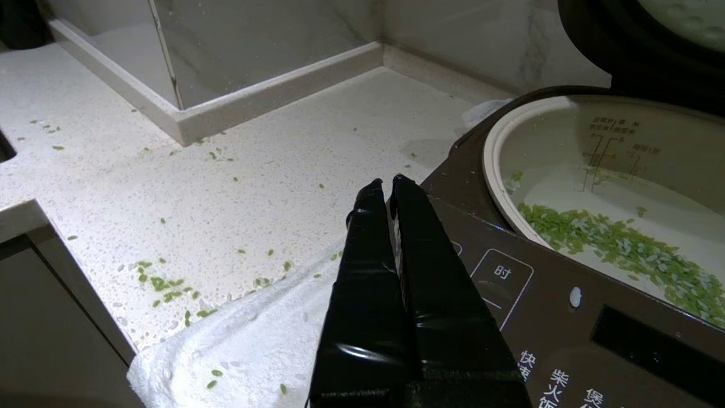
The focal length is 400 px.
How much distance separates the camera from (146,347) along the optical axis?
33.7 centimetres

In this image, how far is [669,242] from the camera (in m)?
0.349

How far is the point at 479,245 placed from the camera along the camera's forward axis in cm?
17.3

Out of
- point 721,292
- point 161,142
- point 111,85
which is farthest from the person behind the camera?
point 111,85

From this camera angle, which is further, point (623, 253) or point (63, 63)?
point (63, 63)

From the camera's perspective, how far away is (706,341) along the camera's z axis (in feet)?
0.434

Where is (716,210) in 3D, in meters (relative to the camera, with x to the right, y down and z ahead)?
(0.296, 0.006, 0.333)

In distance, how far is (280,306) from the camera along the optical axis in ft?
1.200

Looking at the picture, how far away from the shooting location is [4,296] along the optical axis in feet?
1.671

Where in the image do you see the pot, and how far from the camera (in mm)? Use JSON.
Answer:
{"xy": [620, 189], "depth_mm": 376}

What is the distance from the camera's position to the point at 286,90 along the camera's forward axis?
0.649 metres

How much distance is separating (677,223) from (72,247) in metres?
0.589

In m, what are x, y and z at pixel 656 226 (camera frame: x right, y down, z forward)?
(0.268, 0.021, 0.362)

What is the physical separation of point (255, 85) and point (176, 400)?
0.457 meters

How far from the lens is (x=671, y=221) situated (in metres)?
0.358

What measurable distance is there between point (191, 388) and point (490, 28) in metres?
0.627

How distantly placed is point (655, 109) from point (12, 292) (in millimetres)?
747

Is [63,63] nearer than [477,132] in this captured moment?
No
